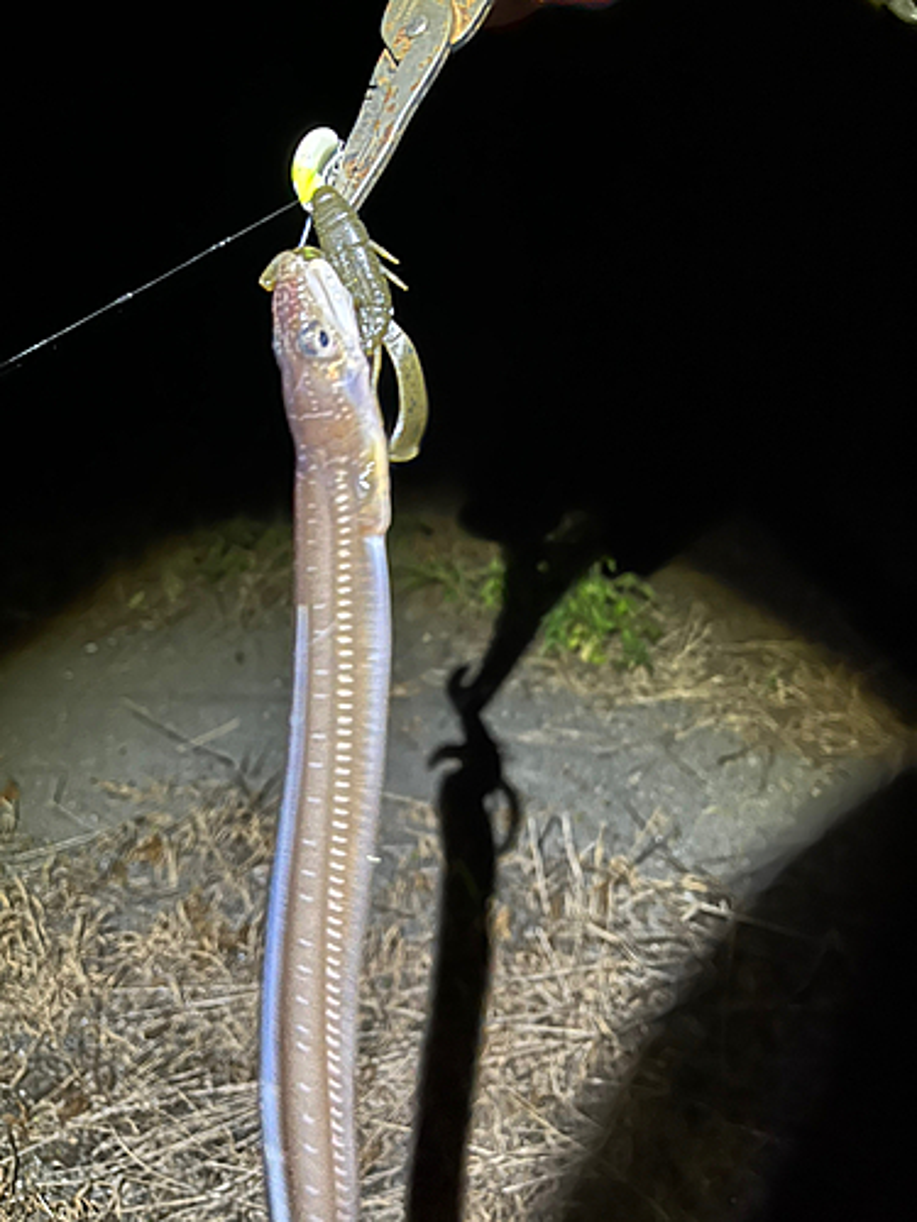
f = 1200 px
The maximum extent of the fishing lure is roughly 65mm.
